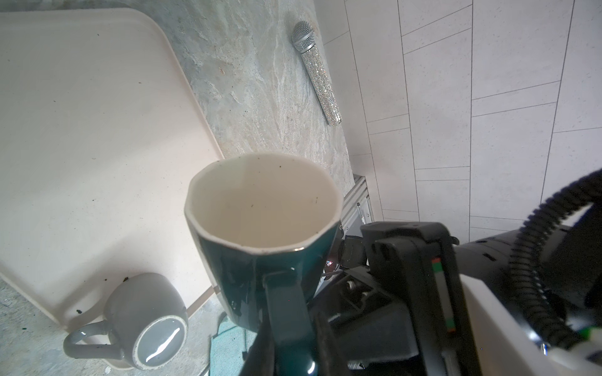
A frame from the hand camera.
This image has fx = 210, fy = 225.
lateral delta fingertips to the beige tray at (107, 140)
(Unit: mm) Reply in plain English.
Measured sideways from the fingers, the position of the beige tray at (107, 140) is 225 mm to the left.
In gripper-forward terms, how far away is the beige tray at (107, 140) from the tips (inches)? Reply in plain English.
The remaining forward travel before the fingers are even with the beige tray at (107, 140) is 7.7 in.
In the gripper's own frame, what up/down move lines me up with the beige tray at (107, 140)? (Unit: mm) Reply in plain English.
For the arm to point straight at the beige tray at (107, 140), its up/down shift in the tool frame is 31 mm up.
